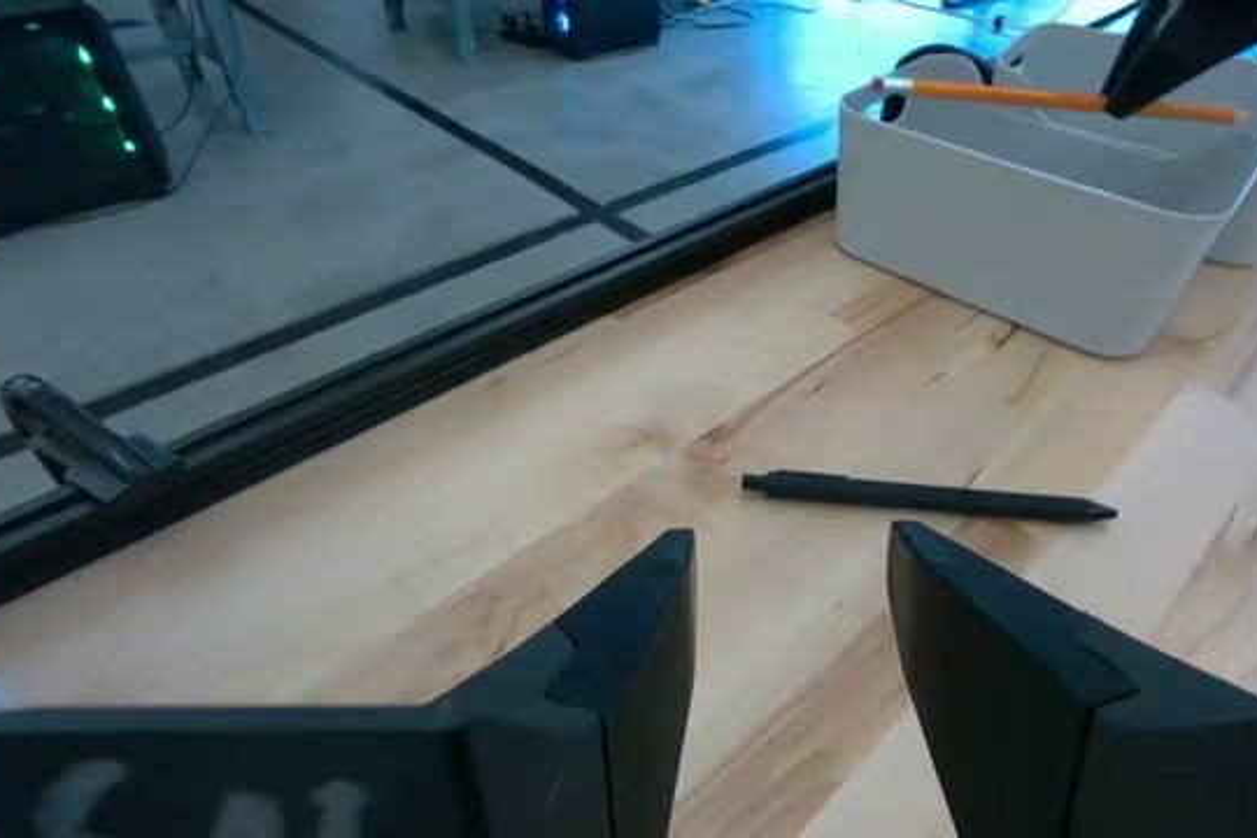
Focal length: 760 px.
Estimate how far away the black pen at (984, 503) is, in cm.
29.2
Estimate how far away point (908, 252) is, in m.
0.403
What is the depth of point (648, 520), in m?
0.281
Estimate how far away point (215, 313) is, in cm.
171.9
